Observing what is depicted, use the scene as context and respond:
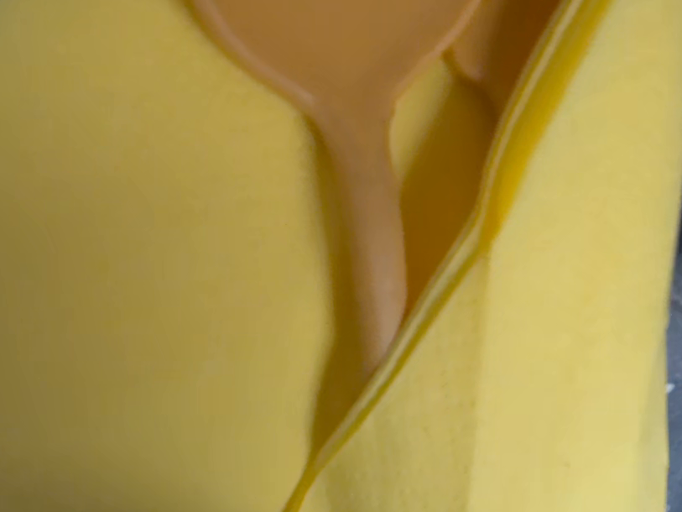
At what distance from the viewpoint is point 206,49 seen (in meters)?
0.06

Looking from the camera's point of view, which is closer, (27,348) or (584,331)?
(27,348)

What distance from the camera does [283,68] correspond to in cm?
6.6

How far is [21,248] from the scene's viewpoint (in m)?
0.06

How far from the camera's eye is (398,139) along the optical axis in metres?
0.07

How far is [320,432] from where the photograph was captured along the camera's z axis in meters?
0.08

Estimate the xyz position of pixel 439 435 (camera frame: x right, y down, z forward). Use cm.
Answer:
(1.4, 2.5, 8.0)

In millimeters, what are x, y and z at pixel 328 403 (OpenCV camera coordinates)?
(-2, 19, 77)

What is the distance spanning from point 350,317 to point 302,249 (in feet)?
0.04

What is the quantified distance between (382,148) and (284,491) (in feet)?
0.15

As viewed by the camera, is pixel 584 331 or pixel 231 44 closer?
pixel 231 44

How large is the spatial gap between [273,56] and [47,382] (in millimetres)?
43

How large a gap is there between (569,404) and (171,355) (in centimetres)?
6.2

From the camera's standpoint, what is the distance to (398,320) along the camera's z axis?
76mm

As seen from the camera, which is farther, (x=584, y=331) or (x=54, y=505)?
(x=584, y=331)

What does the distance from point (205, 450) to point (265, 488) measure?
0.01 m

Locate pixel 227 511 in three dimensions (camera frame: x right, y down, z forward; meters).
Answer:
(-0.016, 0.033, 0.074)

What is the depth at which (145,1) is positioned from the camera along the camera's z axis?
0.202ft

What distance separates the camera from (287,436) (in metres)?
0.08

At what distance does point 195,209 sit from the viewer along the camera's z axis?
0.07 metres
